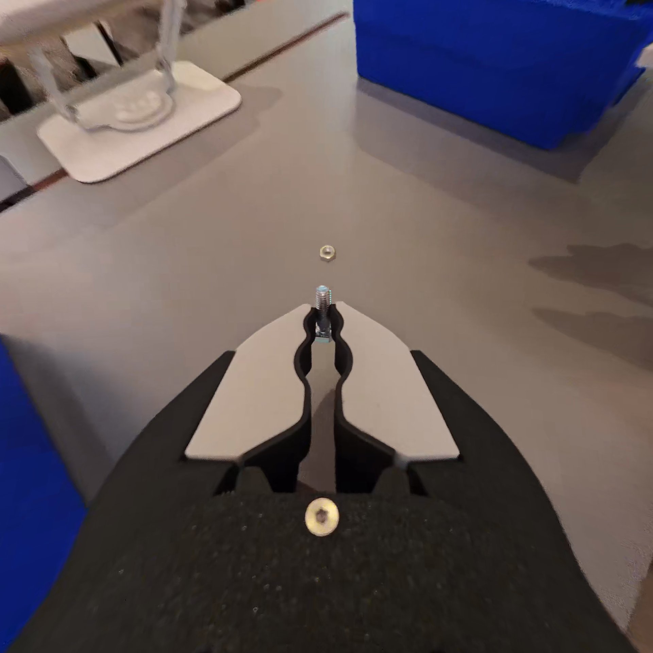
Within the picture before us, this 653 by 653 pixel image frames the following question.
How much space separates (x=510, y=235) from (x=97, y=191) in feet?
1.388

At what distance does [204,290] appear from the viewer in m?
0.238

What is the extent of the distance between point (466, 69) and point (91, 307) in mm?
428

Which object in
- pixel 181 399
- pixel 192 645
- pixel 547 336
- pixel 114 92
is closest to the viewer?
pixel 192 645

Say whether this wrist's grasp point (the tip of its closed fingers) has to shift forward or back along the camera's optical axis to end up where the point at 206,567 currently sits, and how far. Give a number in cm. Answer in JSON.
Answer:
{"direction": "back", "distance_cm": 10.0}

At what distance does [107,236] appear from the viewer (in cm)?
26.9

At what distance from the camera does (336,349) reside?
0.107m

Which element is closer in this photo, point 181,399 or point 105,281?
point 181,399

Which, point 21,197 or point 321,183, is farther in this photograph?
point 21,197

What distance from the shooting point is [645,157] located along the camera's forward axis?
276 millimetres

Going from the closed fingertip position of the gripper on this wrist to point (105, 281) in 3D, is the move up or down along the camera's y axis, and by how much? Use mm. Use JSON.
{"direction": "up", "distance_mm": 31}

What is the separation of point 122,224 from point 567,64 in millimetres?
427

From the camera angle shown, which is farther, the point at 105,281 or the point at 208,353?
the point at 105,281

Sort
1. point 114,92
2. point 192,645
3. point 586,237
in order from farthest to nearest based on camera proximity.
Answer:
point 114,92
point 586,237
point 192,645

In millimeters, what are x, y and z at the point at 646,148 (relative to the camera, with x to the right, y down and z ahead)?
(330, -183, 282)

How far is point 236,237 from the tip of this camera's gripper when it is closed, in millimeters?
163

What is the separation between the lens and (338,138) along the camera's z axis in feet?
1.037

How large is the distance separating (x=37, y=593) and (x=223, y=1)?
11.559ft

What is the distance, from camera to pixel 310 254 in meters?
0.248

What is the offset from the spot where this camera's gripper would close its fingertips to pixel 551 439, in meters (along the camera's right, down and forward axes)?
(0.146, 0.082, 0.033)

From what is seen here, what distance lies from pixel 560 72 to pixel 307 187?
9.41 inches

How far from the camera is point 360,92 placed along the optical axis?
1.156 ft

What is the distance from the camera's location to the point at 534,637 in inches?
1.46

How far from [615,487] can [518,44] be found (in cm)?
35.4

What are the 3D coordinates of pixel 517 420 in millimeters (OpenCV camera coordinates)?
(127, 62, 182)

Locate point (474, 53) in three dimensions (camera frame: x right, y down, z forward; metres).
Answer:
(0.144, -0.266, 0.267)

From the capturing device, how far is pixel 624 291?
0.710 feet
